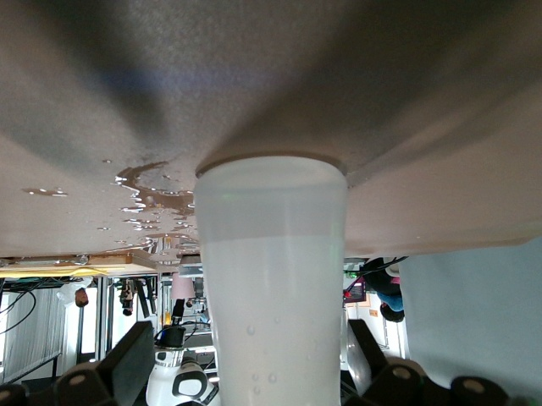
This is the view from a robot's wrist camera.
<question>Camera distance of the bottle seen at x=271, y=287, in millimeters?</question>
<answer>Its depth is about 121 millimeters.</answer>
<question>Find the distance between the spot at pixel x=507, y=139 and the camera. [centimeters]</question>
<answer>12.3 centimeters, roughly.</answer>
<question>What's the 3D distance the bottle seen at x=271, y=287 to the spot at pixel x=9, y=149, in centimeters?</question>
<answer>Close to 10.1 centimeters.</answer>
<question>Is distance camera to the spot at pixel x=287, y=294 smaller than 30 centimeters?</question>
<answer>yes</answer>
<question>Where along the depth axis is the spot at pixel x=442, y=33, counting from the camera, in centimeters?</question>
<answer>Estimated at 6.5 centimeters.</answer>
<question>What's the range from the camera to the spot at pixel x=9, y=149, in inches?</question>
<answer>I'd estimate 4.2 inches.</answer>
